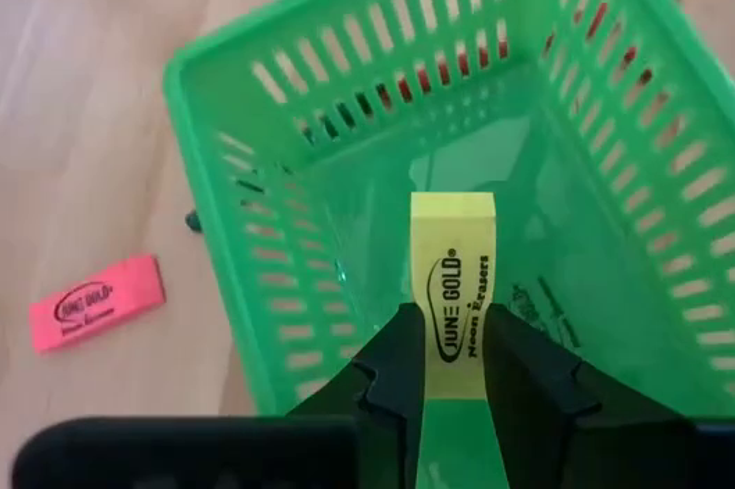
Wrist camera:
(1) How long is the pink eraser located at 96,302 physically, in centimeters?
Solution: 5.3
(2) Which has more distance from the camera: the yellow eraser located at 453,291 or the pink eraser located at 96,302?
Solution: pink eraser
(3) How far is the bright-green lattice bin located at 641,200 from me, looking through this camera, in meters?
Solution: 0.123
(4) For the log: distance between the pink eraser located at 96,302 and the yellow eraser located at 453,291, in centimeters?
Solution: 13.8
